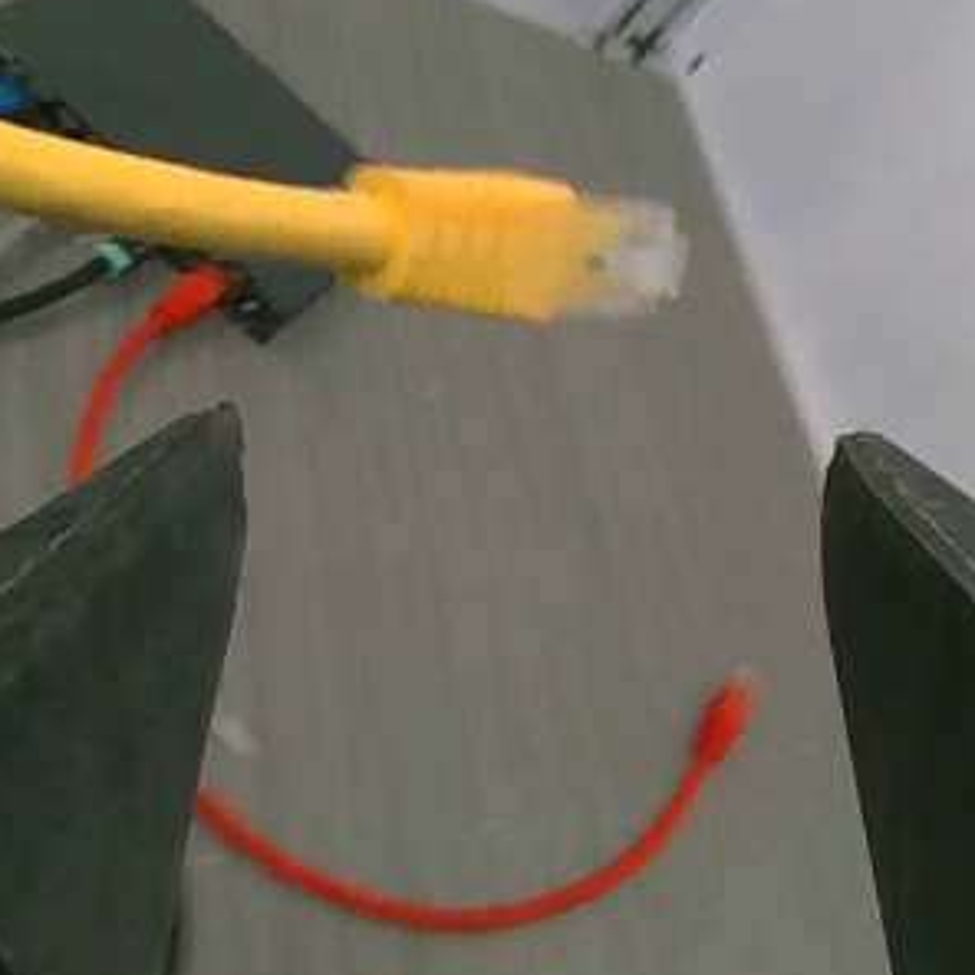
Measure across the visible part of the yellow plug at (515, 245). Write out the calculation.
Actual size ≈ 1.2 cm
Edges: (513, 314), (518, 176)
Apparent size = sqrt((518 - 513)^2 + (314 - 176)^2) = 138 px
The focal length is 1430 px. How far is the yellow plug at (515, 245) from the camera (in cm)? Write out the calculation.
Depth = focal length * actual size / apparent size = 1430 * 1.2 / 138 = 12.4 cm
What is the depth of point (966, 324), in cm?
67.8
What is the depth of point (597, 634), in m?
0.548
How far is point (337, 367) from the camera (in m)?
0.554
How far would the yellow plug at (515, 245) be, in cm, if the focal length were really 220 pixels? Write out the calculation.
Depth = focal length * actual size / apparent size = 220 * 1.2 / 138 = 1.9 cm
